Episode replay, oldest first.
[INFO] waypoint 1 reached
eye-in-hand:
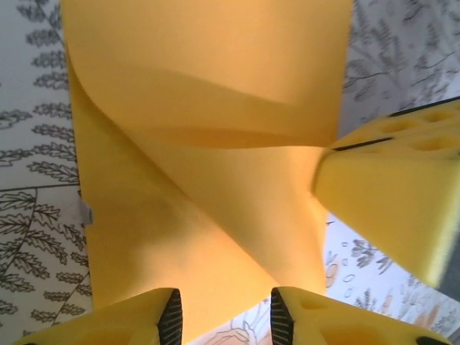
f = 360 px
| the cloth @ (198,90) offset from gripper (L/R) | left by 0.3 in |
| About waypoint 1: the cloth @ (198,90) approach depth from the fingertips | 1.0 in |
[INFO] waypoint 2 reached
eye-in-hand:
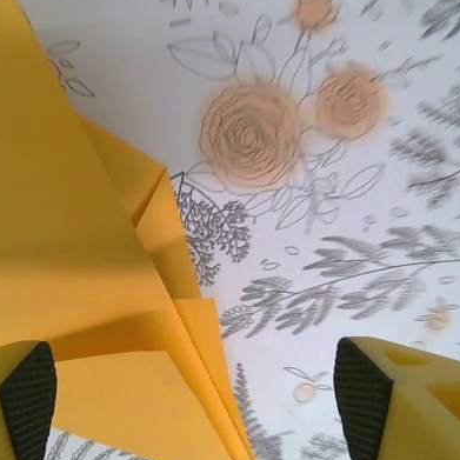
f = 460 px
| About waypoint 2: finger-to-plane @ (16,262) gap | 2.7 in |
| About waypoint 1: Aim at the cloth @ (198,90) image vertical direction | up |
